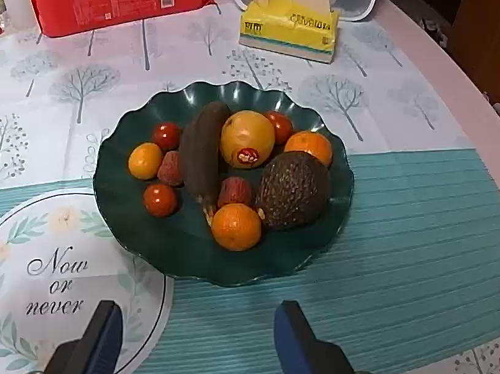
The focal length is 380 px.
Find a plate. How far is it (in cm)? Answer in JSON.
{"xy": [278, 252], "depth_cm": 30.3}
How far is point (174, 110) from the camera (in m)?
0.404
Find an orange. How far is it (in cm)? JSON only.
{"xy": [235, 226], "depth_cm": 29.2}
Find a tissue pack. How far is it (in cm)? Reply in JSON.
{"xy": [289, 25], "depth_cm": 45.6}
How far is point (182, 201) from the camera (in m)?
0.345
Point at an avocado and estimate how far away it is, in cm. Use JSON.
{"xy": [294, 188], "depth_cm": 28.7}
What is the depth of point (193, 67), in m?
0.478
